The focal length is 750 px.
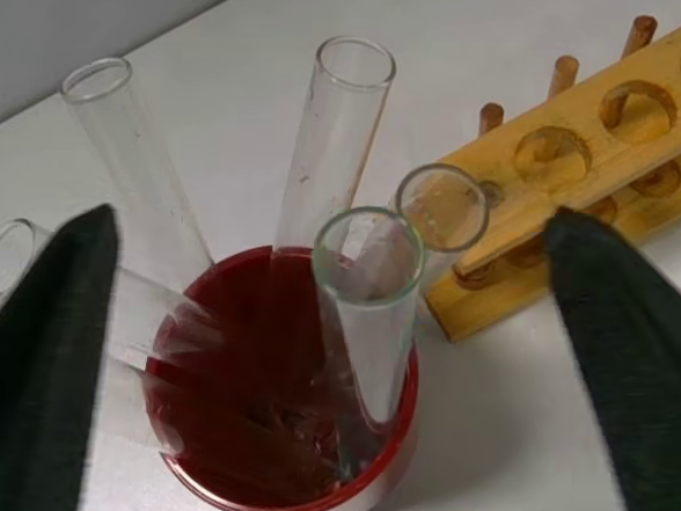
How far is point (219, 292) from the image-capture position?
236mm

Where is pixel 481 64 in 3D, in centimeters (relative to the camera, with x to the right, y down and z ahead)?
(6.4, -8.8, 35.1)

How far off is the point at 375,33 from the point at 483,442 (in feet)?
0.651

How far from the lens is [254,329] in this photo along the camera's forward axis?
250 millimetres

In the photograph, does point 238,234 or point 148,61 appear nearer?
point 238,234

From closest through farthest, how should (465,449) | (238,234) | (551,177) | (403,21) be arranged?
(551,177)
(465,449)
(238,234)
(403,21)

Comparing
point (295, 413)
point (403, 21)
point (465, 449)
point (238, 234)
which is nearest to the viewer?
point (295, 413)

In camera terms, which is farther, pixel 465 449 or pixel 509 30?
pixel 509 30

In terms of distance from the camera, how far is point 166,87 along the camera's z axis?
1.225ft

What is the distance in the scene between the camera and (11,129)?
0.380 m

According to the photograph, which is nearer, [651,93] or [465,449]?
[651,93]

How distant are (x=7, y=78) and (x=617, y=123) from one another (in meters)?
0.284

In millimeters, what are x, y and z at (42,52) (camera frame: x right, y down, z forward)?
(-149, -101, 360)

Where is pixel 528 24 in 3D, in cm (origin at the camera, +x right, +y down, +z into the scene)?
(8.6, -10.7, 35.6)

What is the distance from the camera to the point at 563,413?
290 mm

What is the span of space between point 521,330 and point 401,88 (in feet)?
0.414

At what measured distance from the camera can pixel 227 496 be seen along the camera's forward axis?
0.683 ft

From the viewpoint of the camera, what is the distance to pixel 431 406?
0.297 m

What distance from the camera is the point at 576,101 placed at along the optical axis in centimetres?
23.8

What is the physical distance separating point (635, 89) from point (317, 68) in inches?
4.25

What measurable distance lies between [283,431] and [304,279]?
0.056 meters

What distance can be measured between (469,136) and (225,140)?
11.4 cm

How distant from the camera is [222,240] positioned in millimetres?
337
